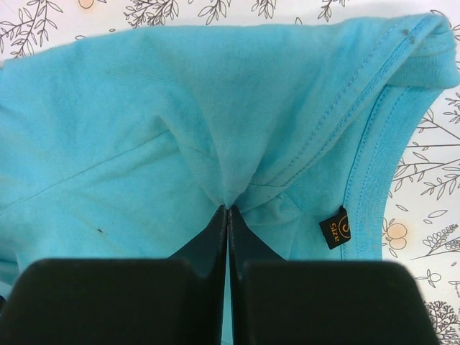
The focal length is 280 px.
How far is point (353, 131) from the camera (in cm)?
14.0
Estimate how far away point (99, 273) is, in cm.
3.3
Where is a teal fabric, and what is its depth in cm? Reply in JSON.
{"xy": [134, 131], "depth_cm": 15.5}
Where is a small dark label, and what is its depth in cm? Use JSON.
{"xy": [336, 226], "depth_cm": 14.8}
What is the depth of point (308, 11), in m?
0.133
